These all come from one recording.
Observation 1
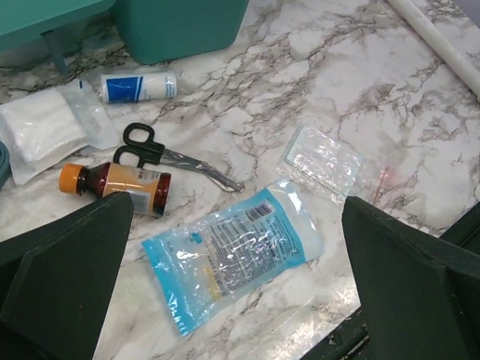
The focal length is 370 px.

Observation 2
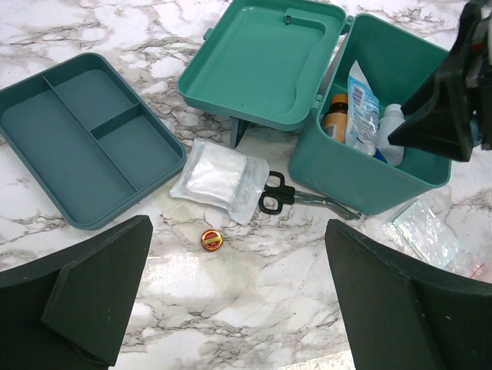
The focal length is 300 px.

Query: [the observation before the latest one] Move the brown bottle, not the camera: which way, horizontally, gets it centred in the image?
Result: right
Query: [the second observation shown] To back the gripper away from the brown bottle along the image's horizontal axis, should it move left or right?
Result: left
